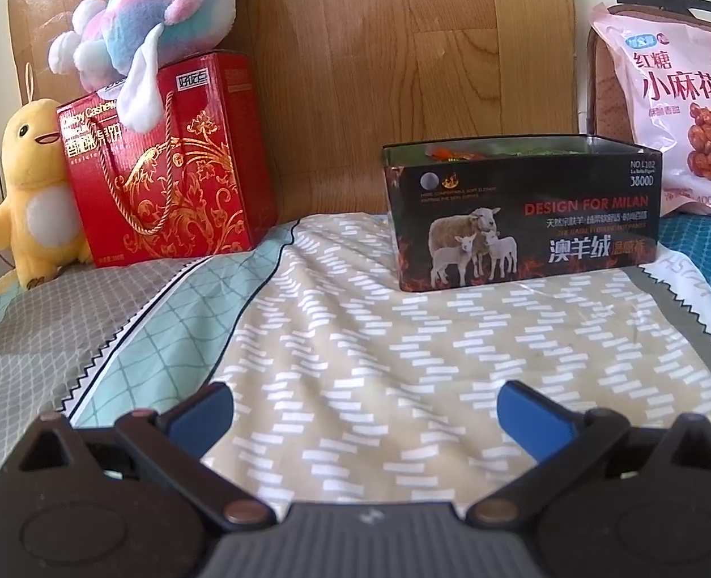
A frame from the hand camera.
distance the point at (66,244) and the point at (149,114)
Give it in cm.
Just about 22.3 cm.
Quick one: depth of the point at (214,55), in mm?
Estimated at 318 mm.
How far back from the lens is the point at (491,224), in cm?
Close to 25.2 cm.
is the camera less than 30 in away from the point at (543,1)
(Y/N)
Y
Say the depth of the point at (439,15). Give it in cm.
Roughly 36.0 cm from the viewpoint.
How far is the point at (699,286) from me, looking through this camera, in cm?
Maybe 20.9 cm.
